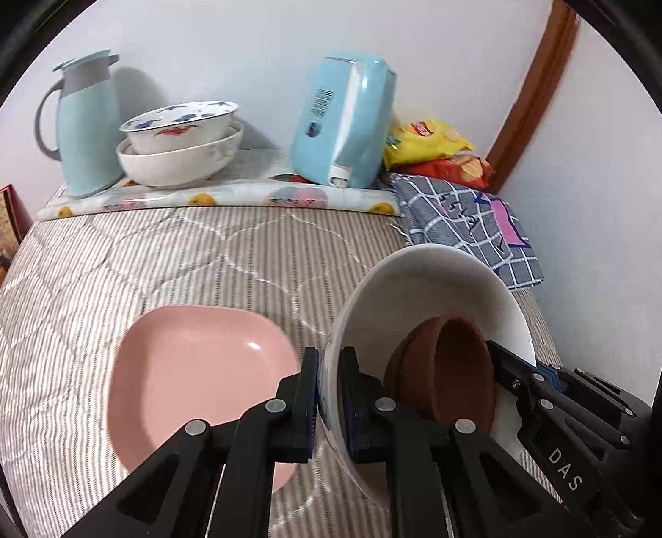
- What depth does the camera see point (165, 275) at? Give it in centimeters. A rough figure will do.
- 23 cm
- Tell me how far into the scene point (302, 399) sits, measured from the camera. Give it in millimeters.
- 77 mm
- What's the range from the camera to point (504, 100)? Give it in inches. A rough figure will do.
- 16 in
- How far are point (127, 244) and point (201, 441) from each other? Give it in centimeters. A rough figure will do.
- 29 cm
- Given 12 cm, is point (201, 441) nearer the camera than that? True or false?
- true
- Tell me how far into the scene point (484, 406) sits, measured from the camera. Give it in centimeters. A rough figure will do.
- 10 cm
